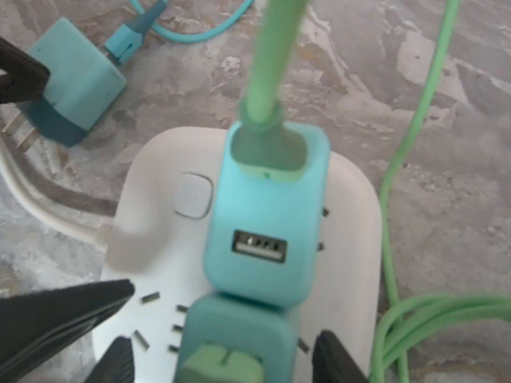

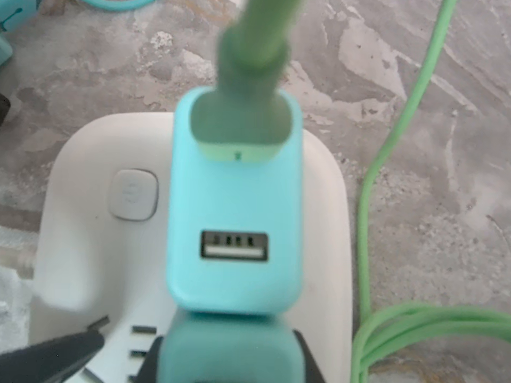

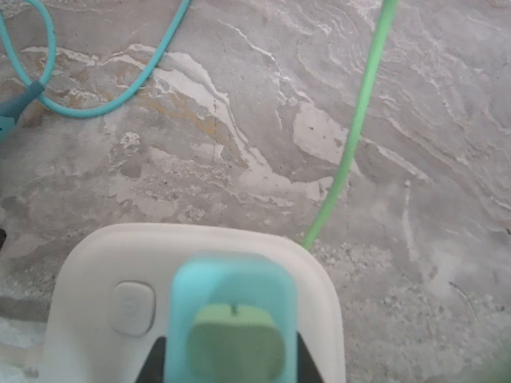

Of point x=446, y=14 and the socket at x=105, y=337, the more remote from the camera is point x=446, y=14.
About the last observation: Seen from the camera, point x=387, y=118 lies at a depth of 6.5 in.
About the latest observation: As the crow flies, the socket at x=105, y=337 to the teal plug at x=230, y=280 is 2.8 in.
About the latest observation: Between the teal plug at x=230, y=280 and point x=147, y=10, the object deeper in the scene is point x=147, y=10.
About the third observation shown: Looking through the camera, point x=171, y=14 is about 6.7 in away.
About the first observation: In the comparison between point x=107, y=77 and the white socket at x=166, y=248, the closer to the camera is the white socket at x=166, y=248.
